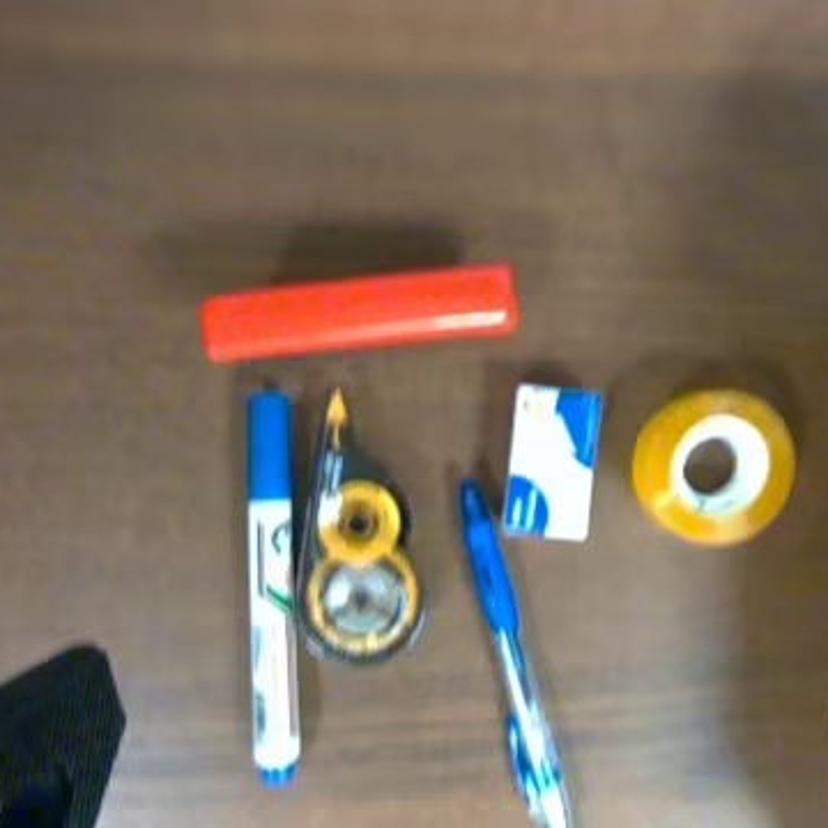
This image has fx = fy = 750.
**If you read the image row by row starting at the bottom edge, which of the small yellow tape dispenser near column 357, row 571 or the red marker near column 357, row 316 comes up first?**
The small yellow tape dispenser.

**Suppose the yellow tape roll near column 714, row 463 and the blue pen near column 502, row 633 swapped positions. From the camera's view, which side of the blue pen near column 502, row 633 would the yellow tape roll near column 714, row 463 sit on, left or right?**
Left.

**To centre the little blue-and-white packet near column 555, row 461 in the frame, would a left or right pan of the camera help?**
Right.

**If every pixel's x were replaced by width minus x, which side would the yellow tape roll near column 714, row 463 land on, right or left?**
Left.

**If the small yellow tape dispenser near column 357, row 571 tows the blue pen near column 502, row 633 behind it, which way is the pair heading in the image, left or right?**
Left.

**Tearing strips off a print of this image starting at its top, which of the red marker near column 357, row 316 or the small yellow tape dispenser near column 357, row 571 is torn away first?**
The red marker.

